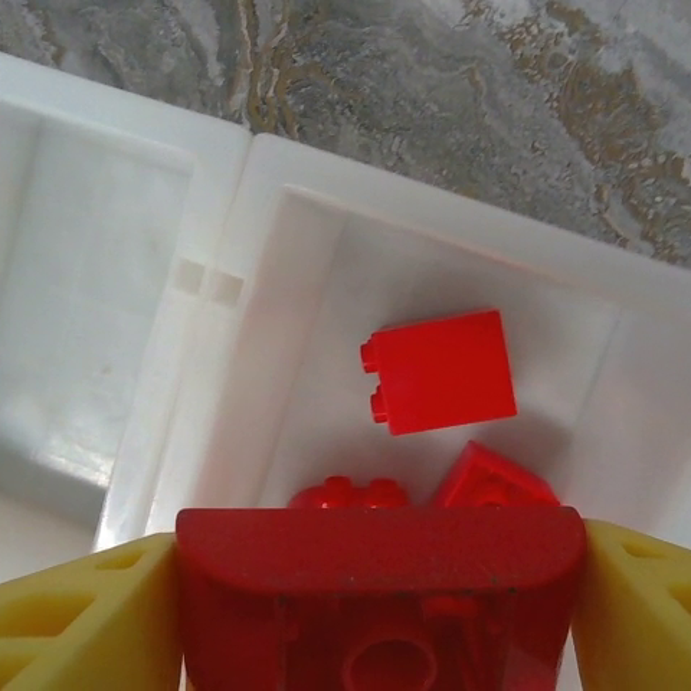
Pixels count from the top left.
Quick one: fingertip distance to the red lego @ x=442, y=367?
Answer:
8.0 cm
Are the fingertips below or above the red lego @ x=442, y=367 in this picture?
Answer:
below
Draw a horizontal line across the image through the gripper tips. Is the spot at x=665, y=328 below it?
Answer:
no
